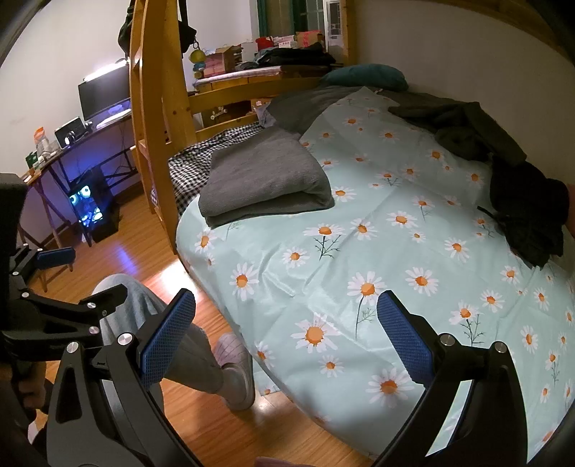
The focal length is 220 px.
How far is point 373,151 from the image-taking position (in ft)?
1.904

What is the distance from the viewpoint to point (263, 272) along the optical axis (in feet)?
1.169

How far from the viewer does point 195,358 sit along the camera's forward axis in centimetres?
38.6

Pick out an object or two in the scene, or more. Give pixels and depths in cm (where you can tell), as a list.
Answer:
- folded grey garment [266,180]: 41.4 cm
- dark crumpled garment [525,212]

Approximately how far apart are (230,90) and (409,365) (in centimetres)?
92.9

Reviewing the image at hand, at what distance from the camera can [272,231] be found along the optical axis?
0.401 metres

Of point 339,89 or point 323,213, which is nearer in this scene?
point 323,213

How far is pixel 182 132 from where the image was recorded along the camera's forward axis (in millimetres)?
661

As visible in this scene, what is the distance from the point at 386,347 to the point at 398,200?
13.25 inches

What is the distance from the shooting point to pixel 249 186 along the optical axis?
414 millimetres

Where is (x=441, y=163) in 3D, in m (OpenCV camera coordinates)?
(0.423, -0.193, 0.489)

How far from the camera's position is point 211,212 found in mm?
407

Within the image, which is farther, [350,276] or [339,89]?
[339,89]

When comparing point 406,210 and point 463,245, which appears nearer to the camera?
point 463,245

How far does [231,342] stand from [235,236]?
44.0 cm

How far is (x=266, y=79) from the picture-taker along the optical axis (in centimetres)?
100.3

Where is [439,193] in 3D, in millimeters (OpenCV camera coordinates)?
(397, -105, 482)

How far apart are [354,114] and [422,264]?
1.807ft
